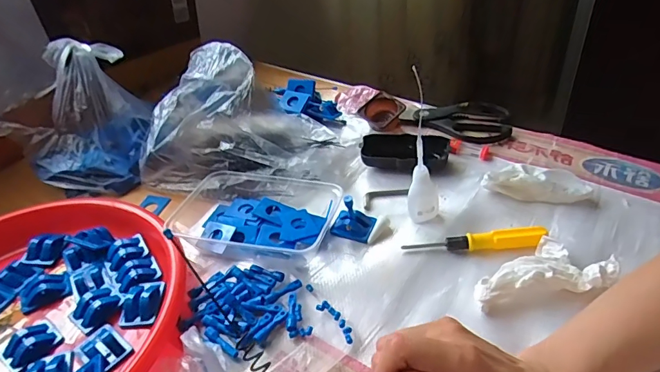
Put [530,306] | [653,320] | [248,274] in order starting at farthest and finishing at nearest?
1. [248,274]
2. [530,306]
3. [653,320]

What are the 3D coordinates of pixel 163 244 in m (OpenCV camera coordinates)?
(-0.173, 0.061, 0.475)

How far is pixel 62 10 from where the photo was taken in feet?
2.206

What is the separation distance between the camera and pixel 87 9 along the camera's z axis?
693mm

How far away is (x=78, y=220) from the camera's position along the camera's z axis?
516 mm

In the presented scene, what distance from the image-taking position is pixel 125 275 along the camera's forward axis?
457 millimetres

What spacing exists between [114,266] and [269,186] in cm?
18.3

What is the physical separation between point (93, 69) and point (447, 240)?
0.464m

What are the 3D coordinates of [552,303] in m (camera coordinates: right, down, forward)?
(0.200, 0.105, 0.392)

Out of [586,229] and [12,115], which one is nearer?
[586,229]

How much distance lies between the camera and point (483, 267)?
1.435 ft

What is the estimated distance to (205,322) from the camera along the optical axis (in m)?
0.407

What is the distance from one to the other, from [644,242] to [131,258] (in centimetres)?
52.2

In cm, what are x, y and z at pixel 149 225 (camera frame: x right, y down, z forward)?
(-19.5, 4.3, 49.3)

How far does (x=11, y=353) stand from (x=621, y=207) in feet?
2.011

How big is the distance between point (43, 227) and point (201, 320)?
0.240 metres

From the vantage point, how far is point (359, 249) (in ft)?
1.549

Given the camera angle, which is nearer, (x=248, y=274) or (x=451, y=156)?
(x=248, y=274)

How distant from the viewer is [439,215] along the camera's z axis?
489 mm

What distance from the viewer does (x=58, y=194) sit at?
22.83 inches

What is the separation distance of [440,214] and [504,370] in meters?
0.231

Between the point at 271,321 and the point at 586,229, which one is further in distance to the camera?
the point at 586,229

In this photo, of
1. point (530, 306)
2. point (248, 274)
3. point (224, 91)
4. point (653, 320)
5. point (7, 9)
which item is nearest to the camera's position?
point (653, 320)
